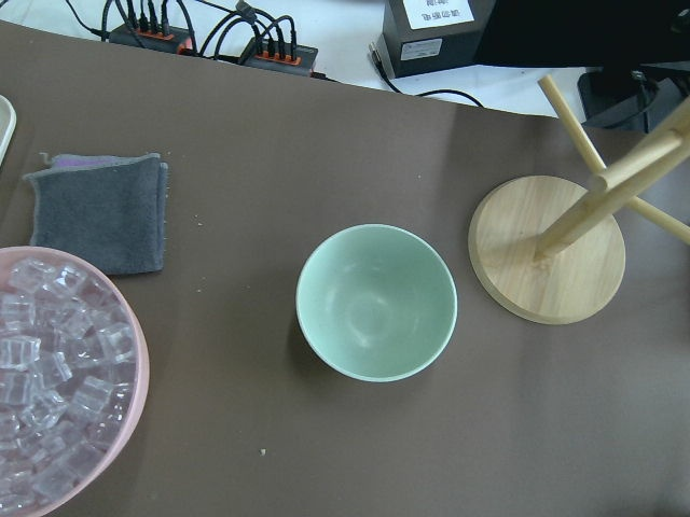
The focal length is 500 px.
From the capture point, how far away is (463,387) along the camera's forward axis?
0.451 m

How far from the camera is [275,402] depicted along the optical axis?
445 mm

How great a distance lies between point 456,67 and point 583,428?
473 mm

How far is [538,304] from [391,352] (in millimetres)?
147

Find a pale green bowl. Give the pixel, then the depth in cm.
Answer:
(376,303), 46.1 cm

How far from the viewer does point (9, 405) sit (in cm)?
39.9

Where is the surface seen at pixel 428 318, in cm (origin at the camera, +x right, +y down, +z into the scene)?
(7.2, 5.4, 43.5)

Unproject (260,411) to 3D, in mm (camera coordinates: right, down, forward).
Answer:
(-76, 138, 443)

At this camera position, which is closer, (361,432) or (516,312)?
(361,432)

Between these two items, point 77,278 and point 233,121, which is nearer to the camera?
point 77,278

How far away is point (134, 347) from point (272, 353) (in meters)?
0.126

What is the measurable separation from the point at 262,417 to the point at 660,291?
1.296 feet

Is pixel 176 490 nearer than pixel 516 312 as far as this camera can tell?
Yes

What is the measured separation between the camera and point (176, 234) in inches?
19.38

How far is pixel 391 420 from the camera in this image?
1.449 feet

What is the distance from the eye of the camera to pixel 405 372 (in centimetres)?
39.8

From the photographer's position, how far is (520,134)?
0.530m

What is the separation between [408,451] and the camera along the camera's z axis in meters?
0.434
